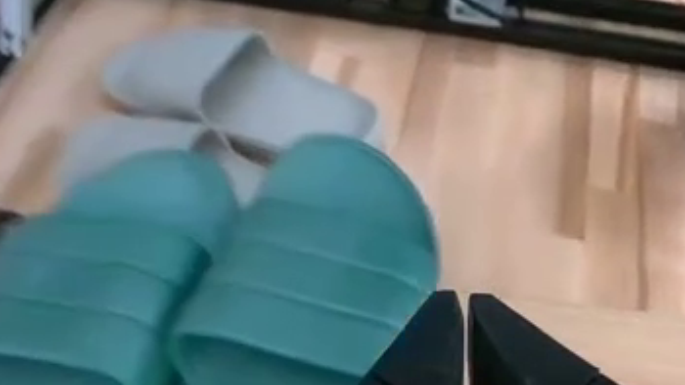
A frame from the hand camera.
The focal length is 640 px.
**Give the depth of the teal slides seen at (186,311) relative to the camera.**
0.269 m

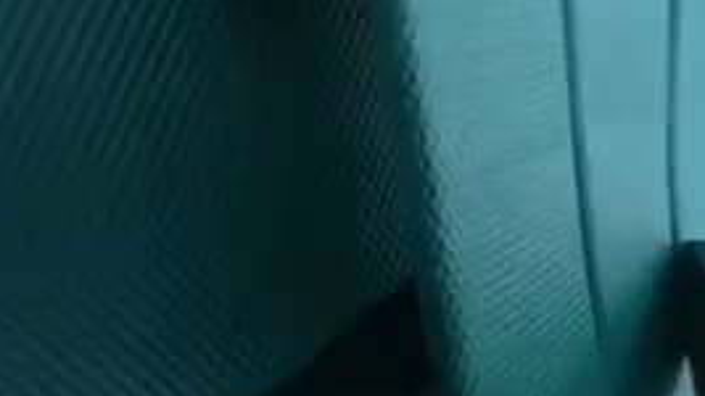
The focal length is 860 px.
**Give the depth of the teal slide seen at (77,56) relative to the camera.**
0.095 m

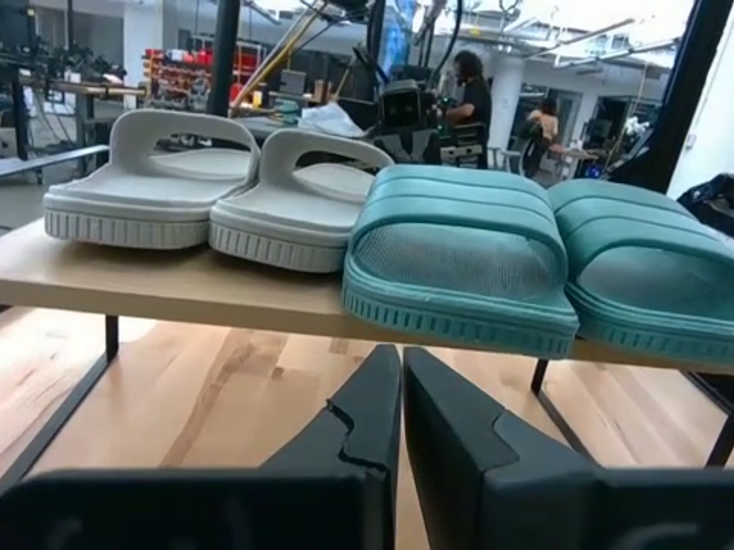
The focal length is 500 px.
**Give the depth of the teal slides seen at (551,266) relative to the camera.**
0.239 m

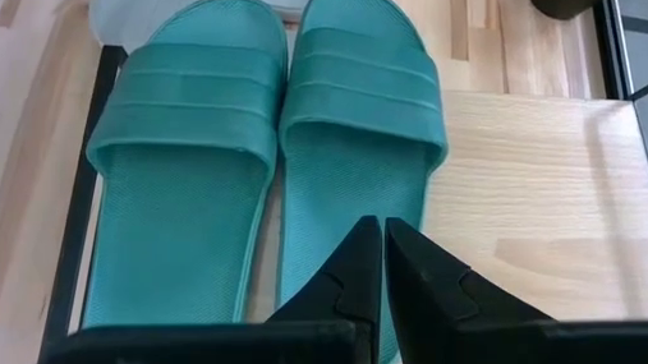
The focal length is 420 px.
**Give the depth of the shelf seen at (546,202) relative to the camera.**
0.295 m

